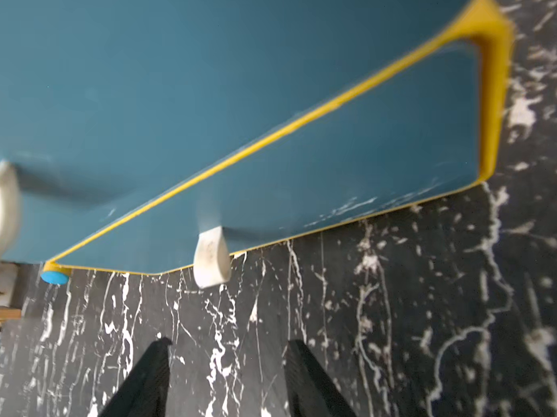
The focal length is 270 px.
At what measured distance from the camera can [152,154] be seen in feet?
0.169

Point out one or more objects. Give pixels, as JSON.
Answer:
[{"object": "white loop handle", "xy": [8, 210]}]

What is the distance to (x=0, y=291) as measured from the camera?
0.442 metres

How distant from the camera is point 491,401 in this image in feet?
0.311

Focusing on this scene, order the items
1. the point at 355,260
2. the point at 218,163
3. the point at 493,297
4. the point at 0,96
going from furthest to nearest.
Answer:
the point at 355,260
the point at 493,297
the point at 218,163
the point at 0,96

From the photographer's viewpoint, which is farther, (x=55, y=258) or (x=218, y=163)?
(x=55, y=258)

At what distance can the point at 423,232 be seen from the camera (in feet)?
0.370

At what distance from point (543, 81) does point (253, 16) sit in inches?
4.55

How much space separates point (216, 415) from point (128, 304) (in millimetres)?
117

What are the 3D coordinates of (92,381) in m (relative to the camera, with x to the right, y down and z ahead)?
(-0.158, 0.138, 0.208)

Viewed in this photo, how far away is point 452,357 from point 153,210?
0.107 metres

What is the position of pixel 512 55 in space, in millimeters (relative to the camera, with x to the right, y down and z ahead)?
(83, -53, 116)

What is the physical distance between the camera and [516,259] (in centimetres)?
10.0

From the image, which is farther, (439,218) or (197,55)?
(439,218)

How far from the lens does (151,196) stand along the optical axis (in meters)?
0.069

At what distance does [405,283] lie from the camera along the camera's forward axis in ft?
0.368

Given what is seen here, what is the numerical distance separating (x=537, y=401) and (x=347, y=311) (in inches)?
2.07

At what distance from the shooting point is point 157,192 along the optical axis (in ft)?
0.222
